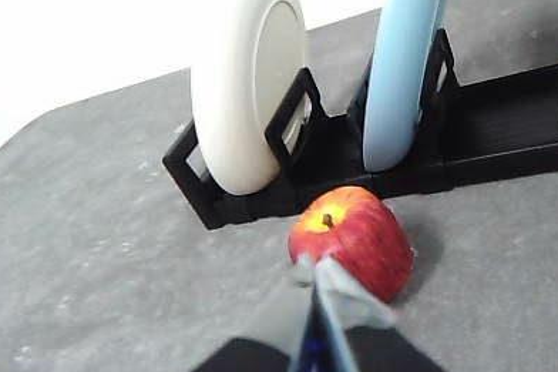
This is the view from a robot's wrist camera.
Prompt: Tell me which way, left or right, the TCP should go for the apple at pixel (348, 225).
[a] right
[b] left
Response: [a] right

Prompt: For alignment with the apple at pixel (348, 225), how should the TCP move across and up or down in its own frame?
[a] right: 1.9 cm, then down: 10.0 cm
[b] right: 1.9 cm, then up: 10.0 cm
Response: [a] right: 1.9 cm, then down: 10.0 cm

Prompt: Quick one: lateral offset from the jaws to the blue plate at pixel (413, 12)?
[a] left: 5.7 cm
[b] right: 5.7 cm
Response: [b] right: 5.7 cm

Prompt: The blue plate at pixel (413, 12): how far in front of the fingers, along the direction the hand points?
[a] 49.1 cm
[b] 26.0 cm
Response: [b] 26.0 cm

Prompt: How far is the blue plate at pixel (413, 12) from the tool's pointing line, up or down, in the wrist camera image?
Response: Up: 1.4 cm

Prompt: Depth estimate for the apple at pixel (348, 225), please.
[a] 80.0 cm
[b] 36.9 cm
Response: [b] 36.9 cm

